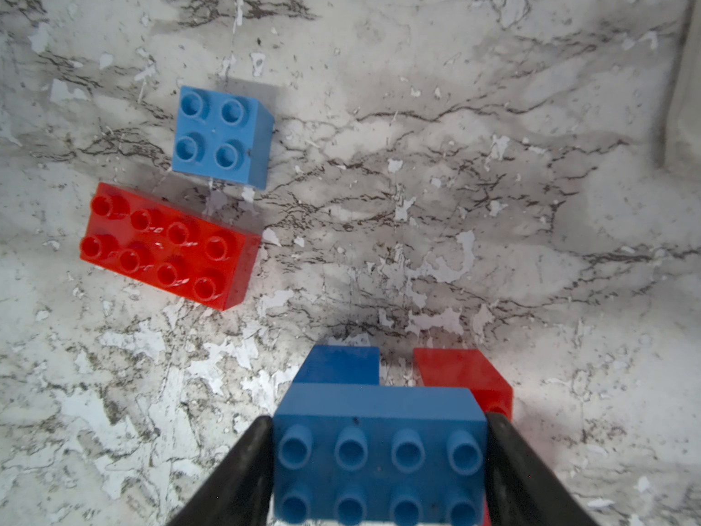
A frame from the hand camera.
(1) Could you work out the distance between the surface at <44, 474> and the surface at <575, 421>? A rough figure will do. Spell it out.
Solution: twenty-six centimetres
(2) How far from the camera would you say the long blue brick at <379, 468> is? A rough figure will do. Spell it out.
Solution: nine centimetres
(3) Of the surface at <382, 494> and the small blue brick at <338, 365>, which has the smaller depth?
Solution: the surface at <382, 494>
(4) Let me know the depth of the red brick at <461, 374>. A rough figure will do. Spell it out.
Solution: twelve centimetres
